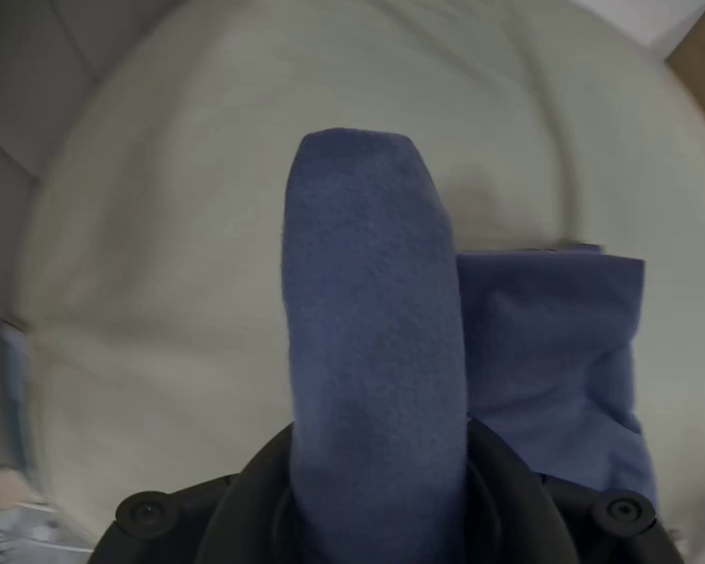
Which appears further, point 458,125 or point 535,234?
point 458,125

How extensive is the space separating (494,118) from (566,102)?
110 millimetres

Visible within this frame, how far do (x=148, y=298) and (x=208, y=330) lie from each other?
54mm

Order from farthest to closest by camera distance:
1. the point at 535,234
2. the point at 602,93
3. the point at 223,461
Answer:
the point at 602,93
the point at 223,461
the point at 535,234

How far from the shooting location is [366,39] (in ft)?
0.706

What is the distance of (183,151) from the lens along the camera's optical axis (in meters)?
0.188

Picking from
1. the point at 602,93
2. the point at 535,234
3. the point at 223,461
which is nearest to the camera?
the point at 535,234

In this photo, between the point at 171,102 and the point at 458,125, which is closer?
the point at 458,125

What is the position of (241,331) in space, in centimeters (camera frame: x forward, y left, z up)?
(18.9, 7.8, -3.4)

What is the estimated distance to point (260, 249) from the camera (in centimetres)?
17.4

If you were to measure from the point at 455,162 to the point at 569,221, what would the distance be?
90 mm

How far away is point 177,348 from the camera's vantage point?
0.190 meters

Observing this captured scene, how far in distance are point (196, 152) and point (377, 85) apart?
15.1cm

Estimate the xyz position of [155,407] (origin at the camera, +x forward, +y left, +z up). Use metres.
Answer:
(0.184, 0.164, -0.100)

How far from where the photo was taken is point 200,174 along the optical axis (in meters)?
0.180

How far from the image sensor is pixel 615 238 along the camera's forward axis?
0.150 m

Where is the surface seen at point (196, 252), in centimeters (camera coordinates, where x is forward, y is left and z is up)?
(17.3, 10.5, 2.0)

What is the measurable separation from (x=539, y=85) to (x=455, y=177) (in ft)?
0.574

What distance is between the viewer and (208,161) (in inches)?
7.16

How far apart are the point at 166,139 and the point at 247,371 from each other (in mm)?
204

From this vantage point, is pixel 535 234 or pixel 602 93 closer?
pixel 535 234

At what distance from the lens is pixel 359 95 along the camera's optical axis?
191 millimetres

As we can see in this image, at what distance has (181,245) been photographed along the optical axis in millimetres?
172
